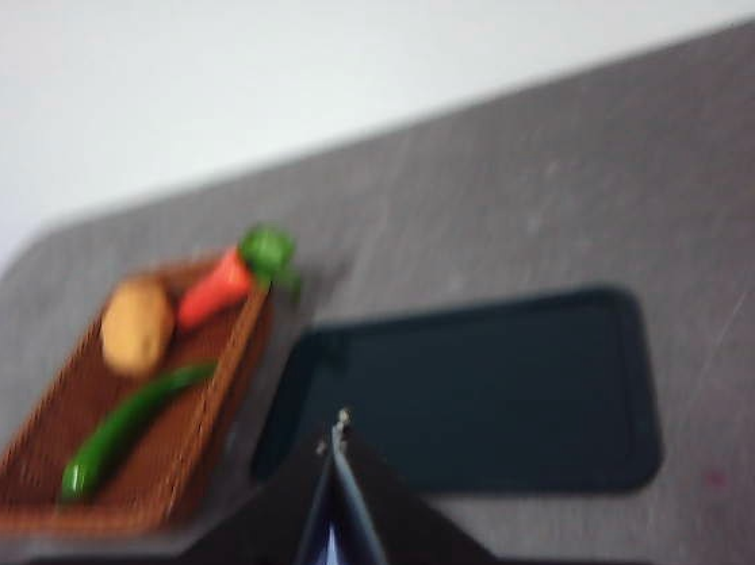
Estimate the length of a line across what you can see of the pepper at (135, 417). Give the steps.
Real size: about 14.3 cm
Edges: (61, 492), (188, 365)
Apparent size = sqrt((188 - 61)^2 + (492 - 365)^2) = 180 px
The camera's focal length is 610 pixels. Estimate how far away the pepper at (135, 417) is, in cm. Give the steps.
Distance from the camera = focal length * real size / apparent size = 610 * 14.3 / 180 = 48.5 cm
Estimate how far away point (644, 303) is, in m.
0.414
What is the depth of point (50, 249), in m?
0.958
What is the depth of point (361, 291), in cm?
55.2
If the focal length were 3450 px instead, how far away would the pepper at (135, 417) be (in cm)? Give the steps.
Distance from the camera = focal length * real size / apparent size = 3450 * 14.3 / 180 = 274.1 cm
